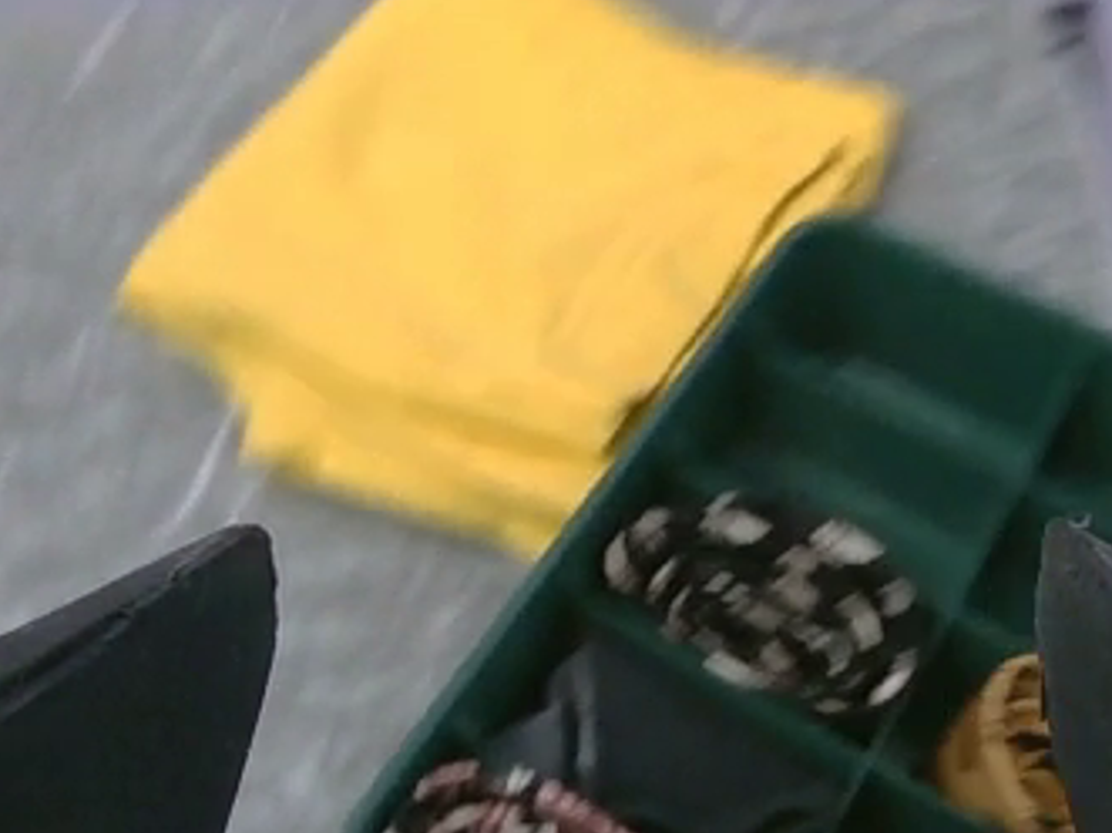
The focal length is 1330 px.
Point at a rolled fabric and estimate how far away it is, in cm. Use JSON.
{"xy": [767, 592], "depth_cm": 43.8}
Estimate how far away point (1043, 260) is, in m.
0.61
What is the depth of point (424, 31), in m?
0.62
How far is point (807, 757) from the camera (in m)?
0.41
